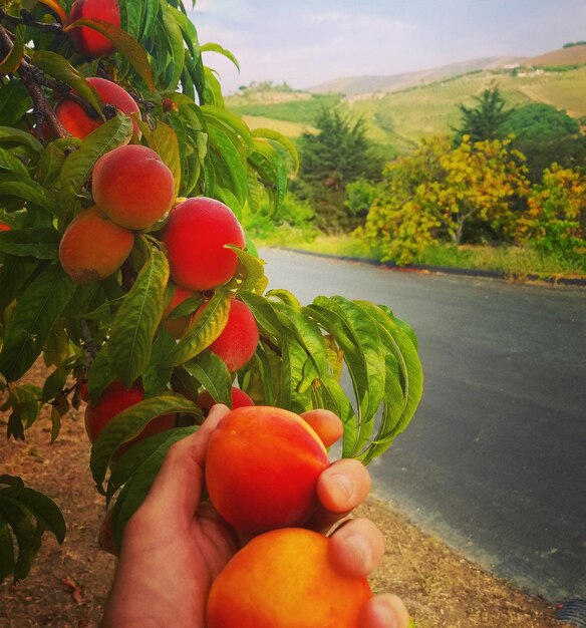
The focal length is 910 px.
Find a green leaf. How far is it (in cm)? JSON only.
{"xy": [138, 320], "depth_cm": 61.1}
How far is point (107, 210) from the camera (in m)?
0.64
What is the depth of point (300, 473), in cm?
58.4
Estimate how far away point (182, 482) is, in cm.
59.6
